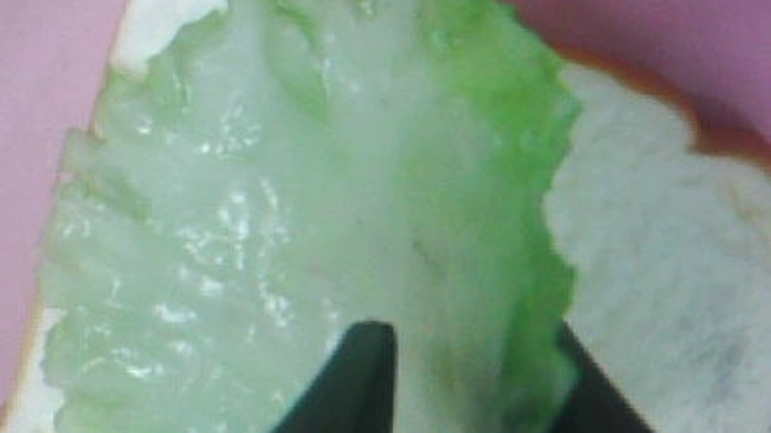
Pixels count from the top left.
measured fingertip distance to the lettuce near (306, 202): 31 mm.
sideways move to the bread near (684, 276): 37 mm to the right.
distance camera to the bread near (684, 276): 154 mm.
